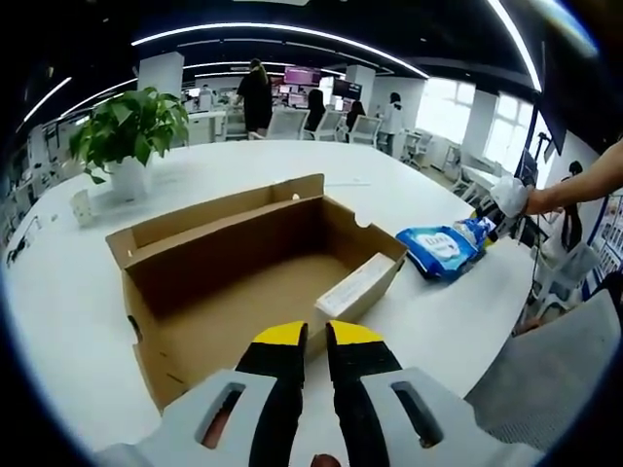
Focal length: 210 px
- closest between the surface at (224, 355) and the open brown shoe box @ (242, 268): the surface at (224, 355)
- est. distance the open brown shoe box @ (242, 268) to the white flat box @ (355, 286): 15.4 cm
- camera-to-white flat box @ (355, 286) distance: 20.8 cm
